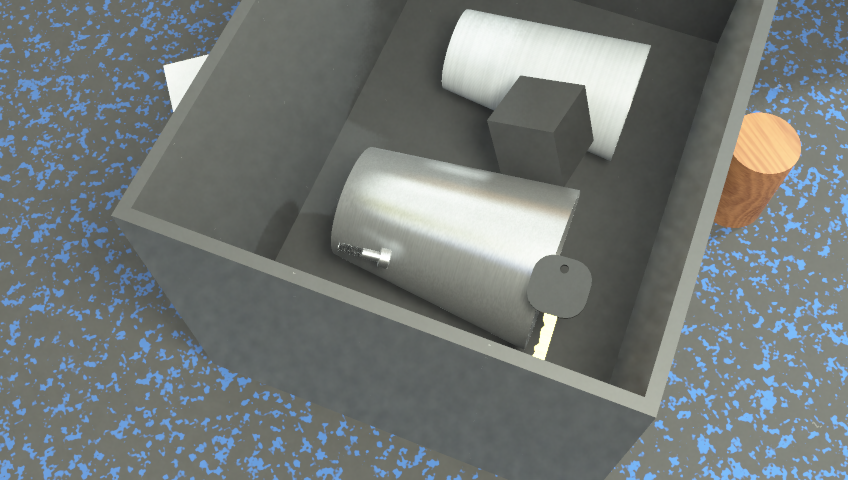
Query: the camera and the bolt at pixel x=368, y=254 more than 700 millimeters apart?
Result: No
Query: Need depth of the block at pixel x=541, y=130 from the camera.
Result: 434 millimeters
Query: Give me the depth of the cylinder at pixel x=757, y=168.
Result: 460 millimeters
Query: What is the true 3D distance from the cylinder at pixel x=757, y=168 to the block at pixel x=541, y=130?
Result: 115 millimeters
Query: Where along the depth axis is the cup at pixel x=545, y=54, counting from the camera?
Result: 488 millimeters
